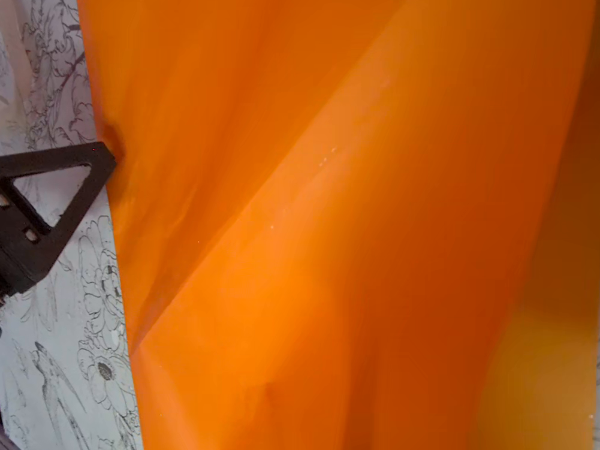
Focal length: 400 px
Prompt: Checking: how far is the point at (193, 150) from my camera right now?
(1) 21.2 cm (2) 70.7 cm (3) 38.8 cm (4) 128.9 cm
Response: (1) 21.2 cm

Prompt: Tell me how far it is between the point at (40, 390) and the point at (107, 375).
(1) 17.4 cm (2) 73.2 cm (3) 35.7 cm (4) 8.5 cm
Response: (1) 17.4 cm

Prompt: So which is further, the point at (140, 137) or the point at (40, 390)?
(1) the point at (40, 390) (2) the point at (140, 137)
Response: (1) the point at (40, 390)

